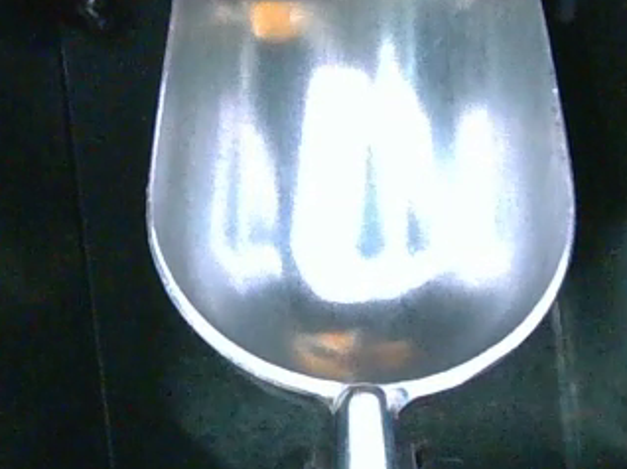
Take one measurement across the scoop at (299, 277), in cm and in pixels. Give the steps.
True size ≈ 5.4 cm
Endpoints: (159, 269), (554, 294)
Size in pixels = √((554 - 159)² + (294 - 269)²) = 396 px
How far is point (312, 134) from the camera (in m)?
0.122
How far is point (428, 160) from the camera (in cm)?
12.2
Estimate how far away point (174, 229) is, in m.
0.108
